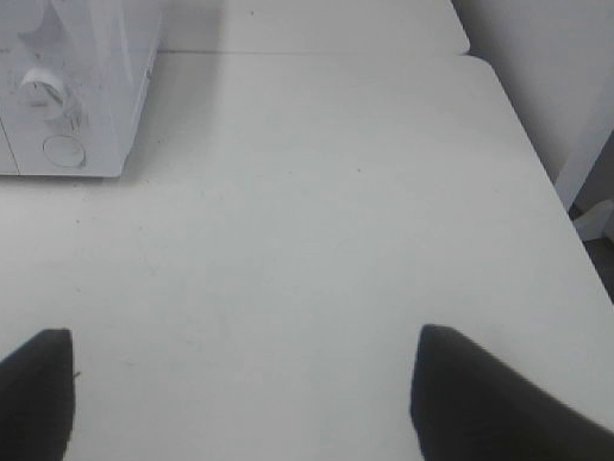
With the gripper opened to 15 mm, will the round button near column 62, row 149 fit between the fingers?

No

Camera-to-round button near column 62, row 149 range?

About 519 mm

